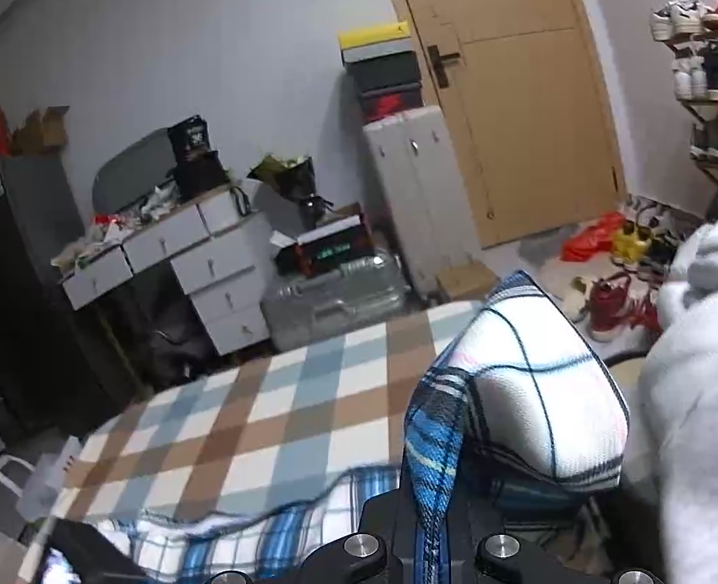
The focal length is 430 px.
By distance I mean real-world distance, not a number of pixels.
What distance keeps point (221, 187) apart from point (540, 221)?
1483mm

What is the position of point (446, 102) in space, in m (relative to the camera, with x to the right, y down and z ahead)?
(0.365, -0.870, 1.809)

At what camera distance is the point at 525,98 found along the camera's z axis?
178.7 cm

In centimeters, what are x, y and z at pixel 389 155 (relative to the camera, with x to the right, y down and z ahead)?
(9.1, -45.8, 139.7)

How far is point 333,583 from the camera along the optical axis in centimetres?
6.5

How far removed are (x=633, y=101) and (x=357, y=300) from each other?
5.328 ft

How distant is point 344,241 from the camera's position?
132.6 centimetres

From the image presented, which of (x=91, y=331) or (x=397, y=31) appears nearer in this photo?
(x=397, y=31)

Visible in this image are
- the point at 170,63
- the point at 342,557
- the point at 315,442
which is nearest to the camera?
the point at 342,557

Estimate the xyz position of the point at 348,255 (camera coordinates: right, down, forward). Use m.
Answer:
(-0.034, -0.113, 1.340)

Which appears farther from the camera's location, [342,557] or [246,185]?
[246,185]

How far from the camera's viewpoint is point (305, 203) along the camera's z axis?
5.890 feet

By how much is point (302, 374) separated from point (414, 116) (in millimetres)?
1070

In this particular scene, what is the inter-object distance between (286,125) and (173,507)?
1757mm

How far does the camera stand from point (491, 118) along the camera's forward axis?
1.829 metres

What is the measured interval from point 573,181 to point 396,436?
196.2 centimetres

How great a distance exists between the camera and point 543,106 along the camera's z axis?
5.888 ft

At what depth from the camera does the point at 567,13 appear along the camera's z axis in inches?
63.44

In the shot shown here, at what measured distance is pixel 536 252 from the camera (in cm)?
179.8

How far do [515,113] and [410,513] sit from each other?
2069mm

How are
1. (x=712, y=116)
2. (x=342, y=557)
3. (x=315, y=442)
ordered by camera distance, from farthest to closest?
(x=712, y=116)
(x=315, y=442)
(x=342, y=557)

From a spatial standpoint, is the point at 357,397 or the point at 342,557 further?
the point at 357,397

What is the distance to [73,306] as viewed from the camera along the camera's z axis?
1.615 meters
